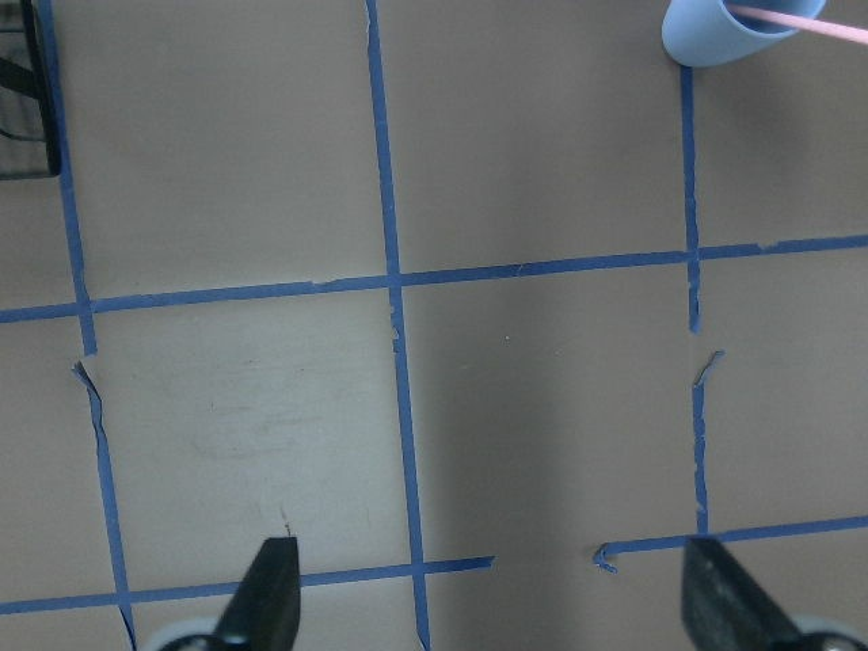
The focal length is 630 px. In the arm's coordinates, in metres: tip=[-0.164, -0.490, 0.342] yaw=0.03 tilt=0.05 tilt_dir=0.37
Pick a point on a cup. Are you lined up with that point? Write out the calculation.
Cup: at (719, 34)
Going straight down, the gripper lands at: (434, 360)
Offset right in the image ≈ 0.185 m
Offset up in the image ≈ 0.226 m
Image right, in the arm's axes = (cos(yaw), sin(yaw)) = (cos(0.03), sin(0.03)) = (1.000, 0.030)
Image up, in the arm's axes = (-sin(yaw), cos(yaw)) = (-0.030, 1.000)
Move = offset right * image right + offset up * image up = 0.185 * (1.000, 0.030) + 0.226 * (-0.030, 1.000) = (0.178, 0.232) m
Goal = tip + move = (-0.164, -0.490) + (0.178, 0.232) = (0.014, -0.258) m
Length of the move = sqrt(0.178^2 + 0.232^2) = 0.292 m
Lined up (within 0.02 m)? 0.292 >= 0.02, so no
